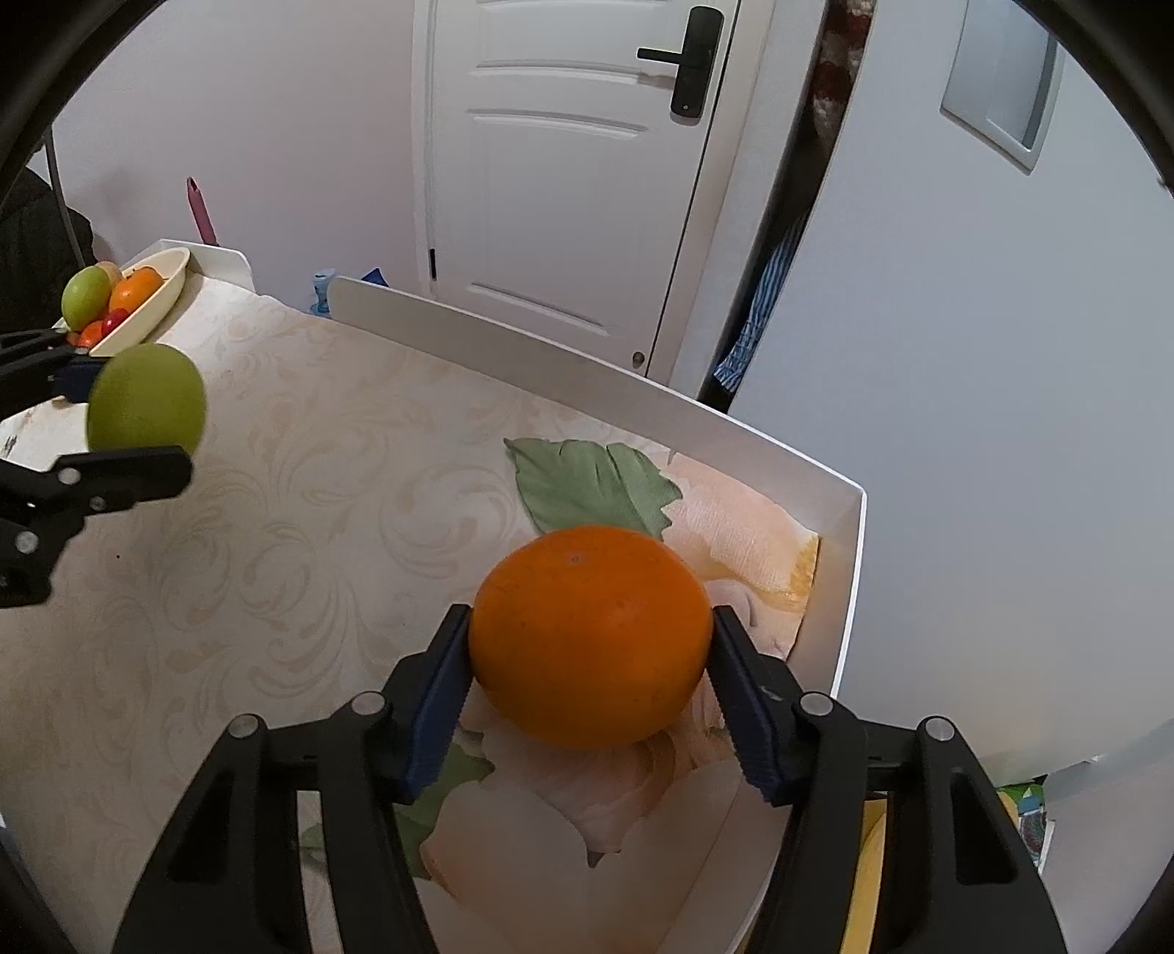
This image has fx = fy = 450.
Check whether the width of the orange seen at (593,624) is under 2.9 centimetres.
Nope
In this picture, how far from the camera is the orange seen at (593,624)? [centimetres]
8.9 centimetres
